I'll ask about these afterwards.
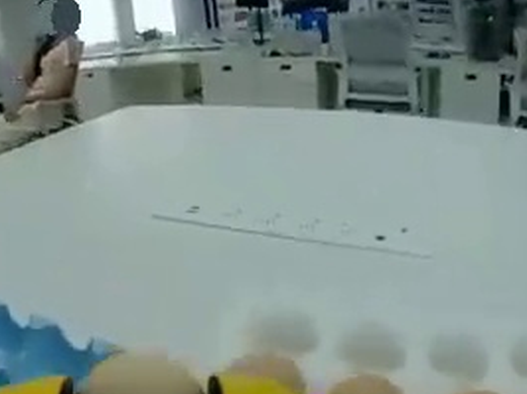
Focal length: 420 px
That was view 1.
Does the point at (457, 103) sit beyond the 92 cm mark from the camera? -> yes
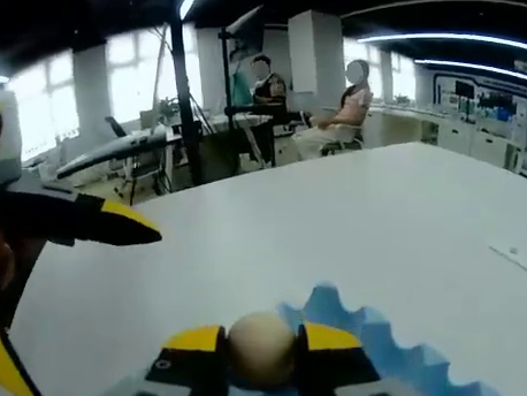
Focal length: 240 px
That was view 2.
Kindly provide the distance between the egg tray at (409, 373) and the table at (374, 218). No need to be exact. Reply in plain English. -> Around 24 cm.
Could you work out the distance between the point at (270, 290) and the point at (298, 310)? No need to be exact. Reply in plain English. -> Close to 5 cm.
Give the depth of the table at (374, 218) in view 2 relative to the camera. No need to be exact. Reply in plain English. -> 30 cm.
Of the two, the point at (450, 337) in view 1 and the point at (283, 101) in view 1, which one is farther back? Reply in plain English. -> The point at (283, 101) in view 1 is the more distant one.
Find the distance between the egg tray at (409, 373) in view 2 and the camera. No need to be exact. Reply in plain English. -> The depth is 9 cm.
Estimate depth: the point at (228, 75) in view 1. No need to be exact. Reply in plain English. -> Roughly 259 cm from the viewpoint.
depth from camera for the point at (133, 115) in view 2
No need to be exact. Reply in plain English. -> The point at (133, 115) in view 2 sits about 349 cm away.
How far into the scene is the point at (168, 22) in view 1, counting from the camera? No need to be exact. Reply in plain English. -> Around 620 cm.
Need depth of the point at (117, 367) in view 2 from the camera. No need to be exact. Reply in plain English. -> The point at (117, 367) in view 2 sits about 12 cm away.
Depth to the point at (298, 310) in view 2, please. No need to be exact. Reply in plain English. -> 15 cm or so.
